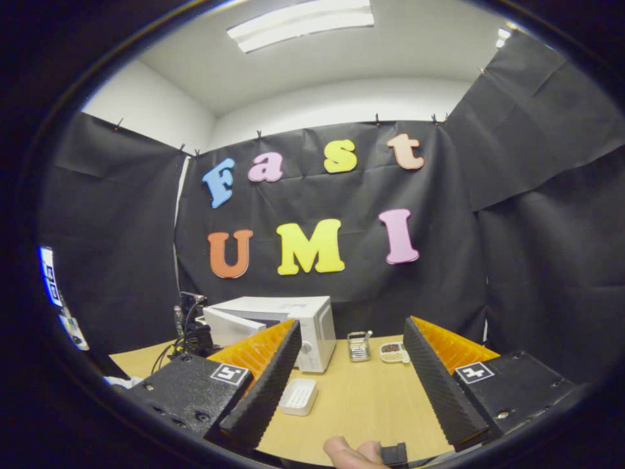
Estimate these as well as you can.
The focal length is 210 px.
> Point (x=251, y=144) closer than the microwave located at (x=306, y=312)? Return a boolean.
false
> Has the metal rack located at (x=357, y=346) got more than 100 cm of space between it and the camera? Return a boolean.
false
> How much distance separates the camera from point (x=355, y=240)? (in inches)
39.9 in from the camera.
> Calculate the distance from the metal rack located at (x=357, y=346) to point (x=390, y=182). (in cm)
roughly 89.1 cm
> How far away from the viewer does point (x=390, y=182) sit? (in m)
1.011 m or so.
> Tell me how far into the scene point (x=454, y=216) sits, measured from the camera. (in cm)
Estimated at 86.0 cm.
